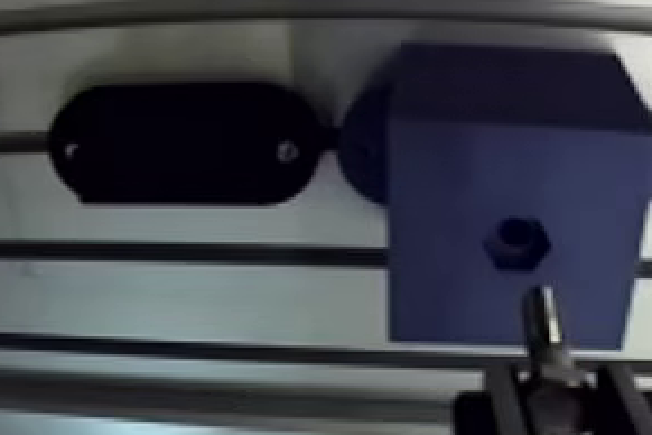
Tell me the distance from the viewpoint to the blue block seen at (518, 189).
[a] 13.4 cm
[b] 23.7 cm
[b]
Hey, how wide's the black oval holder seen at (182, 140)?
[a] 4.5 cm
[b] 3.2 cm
[a]
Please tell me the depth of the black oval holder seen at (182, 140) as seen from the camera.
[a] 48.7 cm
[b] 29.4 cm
[b]
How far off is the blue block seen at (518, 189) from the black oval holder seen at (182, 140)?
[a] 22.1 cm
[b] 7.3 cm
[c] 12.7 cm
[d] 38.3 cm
[c]
